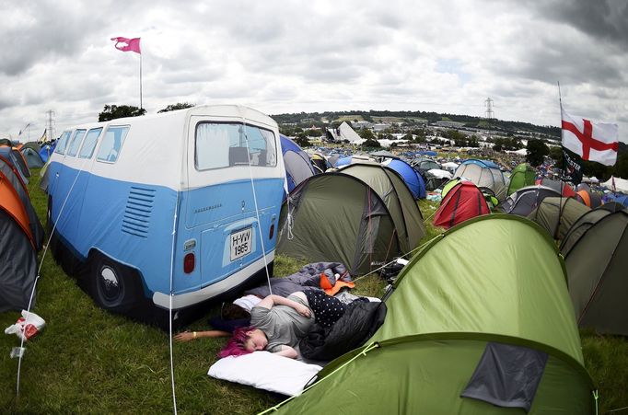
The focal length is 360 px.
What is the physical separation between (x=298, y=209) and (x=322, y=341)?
4078mm

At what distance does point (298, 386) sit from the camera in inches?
128

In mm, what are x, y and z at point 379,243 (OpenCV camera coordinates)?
(1315, 717, 7191)

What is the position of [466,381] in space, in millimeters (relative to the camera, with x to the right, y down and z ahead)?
(1038, 1186, 2453)

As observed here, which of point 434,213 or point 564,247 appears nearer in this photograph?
point 564,247

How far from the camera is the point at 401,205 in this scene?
852cm

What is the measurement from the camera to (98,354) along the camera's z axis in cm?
372

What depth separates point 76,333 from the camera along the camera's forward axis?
4062 mm

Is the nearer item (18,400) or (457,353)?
(457,353)

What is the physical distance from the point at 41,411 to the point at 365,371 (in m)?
2.68

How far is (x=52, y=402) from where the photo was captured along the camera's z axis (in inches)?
120

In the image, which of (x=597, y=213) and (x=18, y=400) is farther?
(x=597, y=213)

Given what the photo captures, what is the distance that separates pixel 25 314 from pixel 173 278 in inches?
72.6

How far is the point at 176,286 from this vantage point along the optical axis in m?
3.79

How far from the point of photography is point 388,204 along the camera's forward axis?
820 cm

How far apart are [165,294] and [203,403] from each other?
1170 millimetres

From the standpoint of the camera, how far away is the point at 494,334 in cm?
243

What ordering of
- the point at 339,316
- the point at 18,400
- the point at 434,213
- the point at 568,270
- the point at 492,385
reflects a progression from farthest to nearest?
the point at 434,213 > the point at 568,270 > the point at 339,316 > the point at 18,400 > the point at 492,385

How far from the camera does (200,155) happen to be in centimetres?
389

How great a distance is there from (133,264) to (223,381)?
1579 millimetres

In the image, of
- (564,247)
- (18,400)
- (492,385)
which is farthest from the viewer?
(564,247)

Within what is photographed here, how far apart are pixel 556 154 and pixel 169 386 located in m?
94.1

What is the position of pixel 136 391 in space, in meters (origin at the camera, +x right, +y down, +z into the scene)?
(-1.62, 1.68, 3.29)
